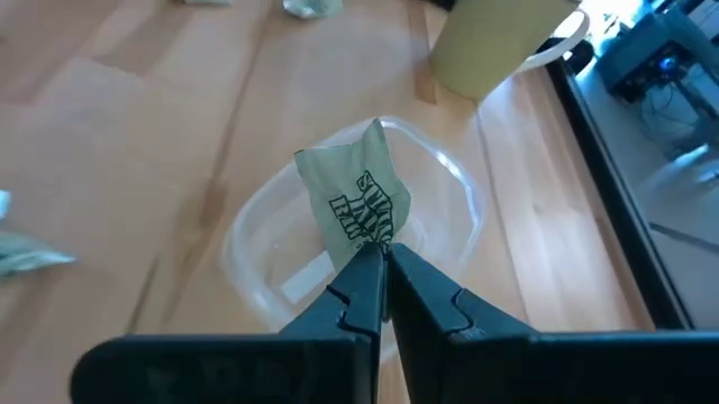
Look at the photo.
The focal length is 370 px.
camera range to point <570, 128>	41.8 cm
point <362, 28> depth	36.4 cm
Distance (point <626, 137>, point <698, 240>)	78.8 cm
